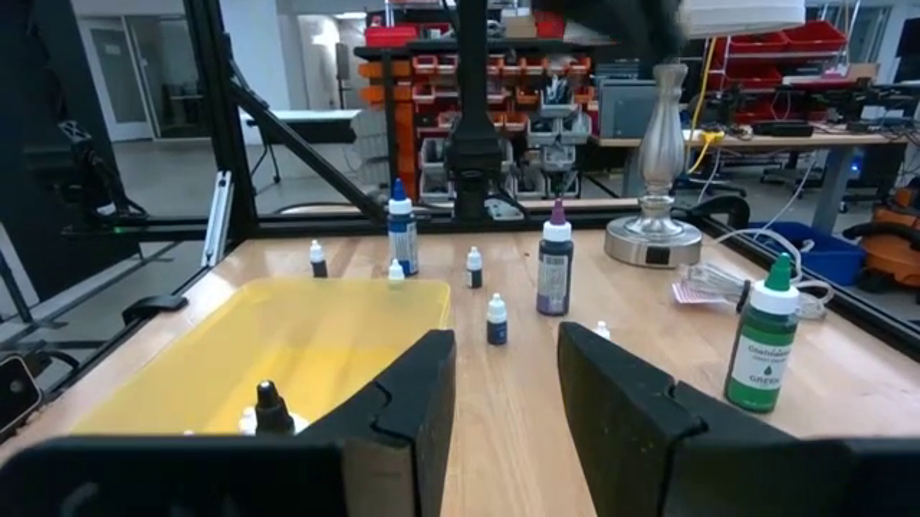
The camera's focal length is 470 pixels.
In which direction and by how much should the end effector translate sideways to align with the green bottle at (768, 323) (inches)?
right: 7.9 inches
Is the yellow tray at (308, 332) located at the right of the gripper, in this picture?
no
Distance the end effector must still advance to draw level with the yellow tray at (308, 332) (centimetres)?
about 28.7 centimetres
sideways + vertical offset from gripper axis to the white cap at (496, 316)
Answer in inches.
right: 0.8 inches, down: 5.6 inches
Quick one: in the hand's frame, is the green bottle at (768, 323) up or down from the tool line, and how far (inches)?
down: 3.8 inches
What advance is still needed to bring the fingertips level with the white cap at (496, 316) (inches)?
about 11.1 inches
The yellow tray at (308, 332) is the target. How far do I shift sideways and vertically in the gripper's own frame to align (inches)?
left: 6.1 inches, down: 6.3 inches
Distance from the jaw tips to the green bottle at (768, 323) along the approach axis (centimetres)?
about 18.7 centimetres
